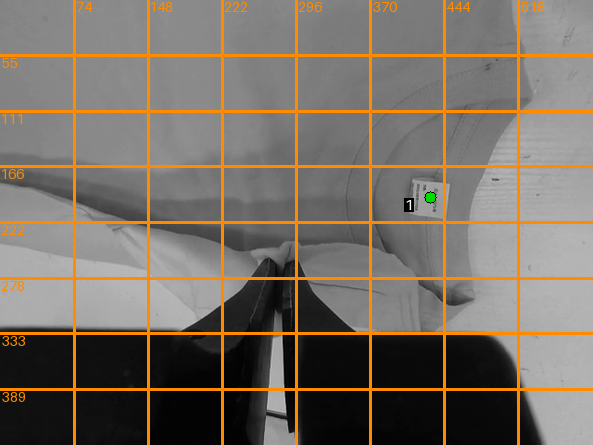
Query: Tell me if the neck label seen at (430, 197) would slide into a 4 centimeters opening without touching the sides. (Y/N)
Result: Y
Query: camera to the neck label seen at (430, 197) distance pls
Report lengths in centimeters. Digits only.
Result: 25.3
